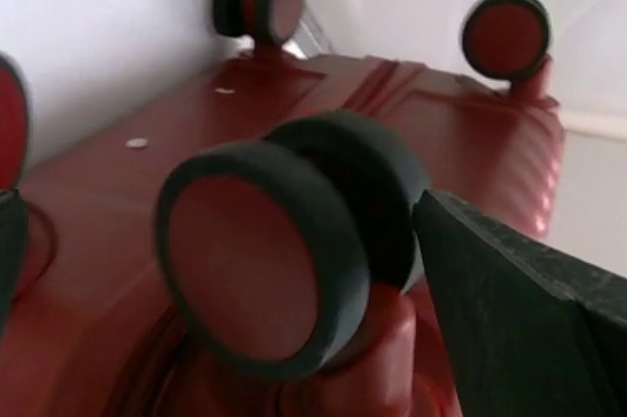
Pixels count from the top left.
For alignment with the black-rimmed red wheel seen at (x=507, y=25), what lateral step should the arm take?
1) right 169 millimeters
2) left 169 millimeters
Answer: 1
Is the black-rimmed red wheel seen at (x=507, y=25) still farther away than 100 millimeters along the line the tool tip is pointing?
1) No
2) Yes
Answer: 2
